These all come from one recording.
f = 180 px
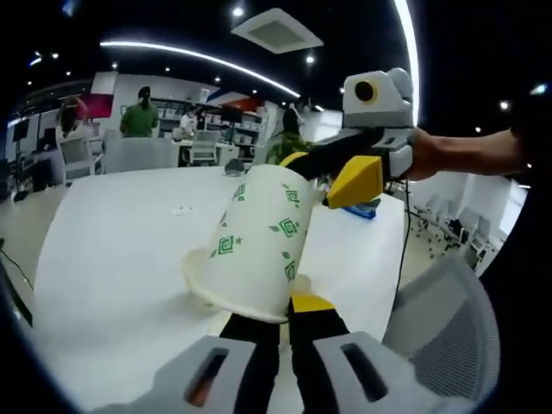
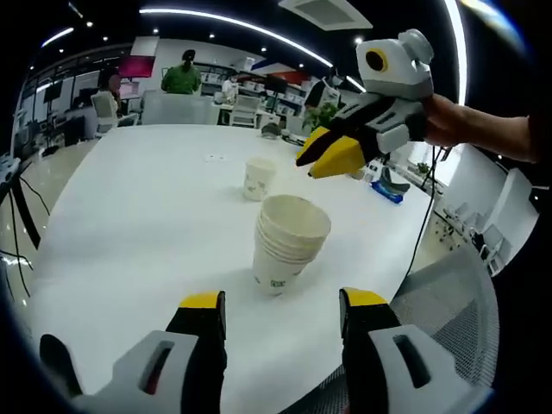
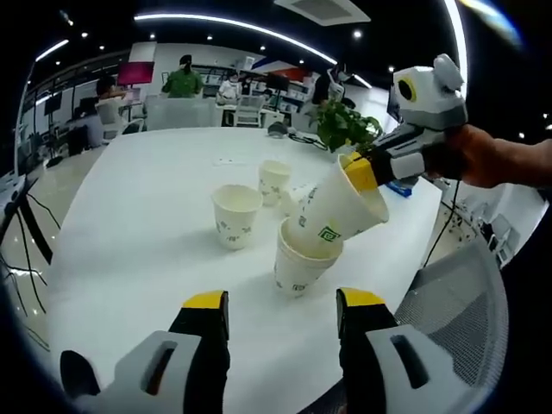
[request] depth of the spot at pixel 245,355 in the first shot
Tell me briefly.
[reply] Close to 4.7 cm.
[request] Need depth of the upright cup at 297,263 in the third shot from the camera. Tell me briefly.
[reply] The depth is 17.9 cm.
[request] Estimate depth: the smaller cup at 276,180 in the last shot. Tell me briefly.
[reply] 36.9 cm, roughly.
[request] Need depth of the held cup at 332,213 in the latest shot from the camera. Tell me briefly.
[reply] Looks like 14.7 cm.
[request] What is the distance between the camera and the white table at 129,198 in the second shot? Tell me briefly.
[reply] Close to 28.2 cm.
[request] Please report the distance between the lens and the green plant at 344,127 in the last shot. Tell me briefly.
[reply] Looks like 74.7 cm.
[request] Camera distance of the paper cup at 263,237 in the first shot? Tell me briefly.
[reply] 9.9 cm or so.
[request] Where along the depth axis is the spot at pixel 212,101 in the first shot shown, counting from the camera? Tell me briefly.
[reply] About 468.3 cm.
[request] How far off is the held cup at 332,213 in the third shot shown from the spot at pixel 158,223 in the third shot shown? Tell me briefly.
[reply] Roughly 30.0 cm in a straight line.
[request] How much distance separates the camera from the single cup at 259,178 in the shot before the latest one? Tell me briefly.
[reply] Close to 37.1 cm.
